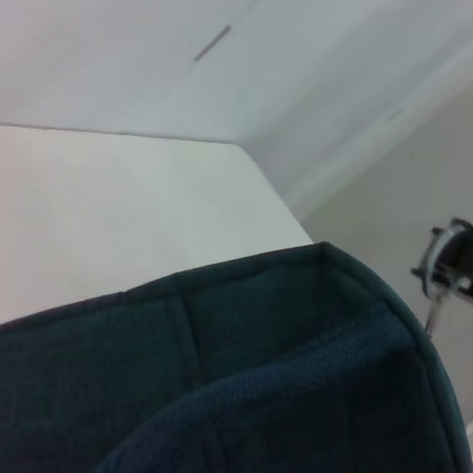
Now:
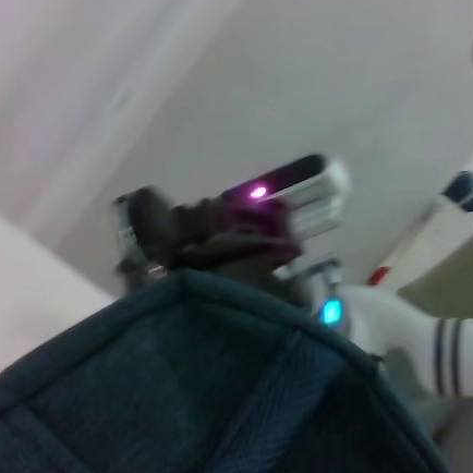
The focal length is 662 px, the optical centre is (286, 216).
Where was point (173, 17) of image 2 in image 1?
[465, 48]
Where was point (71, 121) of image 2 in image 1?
[346, 125]
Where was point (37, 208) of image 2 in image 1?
[290, 193]
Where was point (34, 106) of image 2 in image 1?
[326, 106]
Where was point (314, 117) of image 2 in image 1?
out of view
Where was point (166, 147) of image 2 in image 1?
[413, 165]
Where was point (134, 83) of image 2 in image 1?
[408, 101]
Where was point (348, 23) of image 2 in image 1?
out of view
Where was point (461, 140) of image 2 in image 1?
out of view
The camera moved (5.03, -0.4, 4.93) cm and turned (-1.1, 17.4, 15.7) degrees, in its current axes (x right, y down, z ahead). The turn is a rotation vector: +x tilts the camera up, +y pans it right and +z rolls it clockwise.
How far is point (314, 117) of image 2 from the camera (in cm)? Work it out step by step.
In image 1: out of view, so can't triangulate
Depth ~ 152.8 cm
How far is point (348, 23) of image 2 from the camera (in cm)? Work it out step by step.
In image 1: out of view, so can't triangulate
Depth ~ 149.0 cm
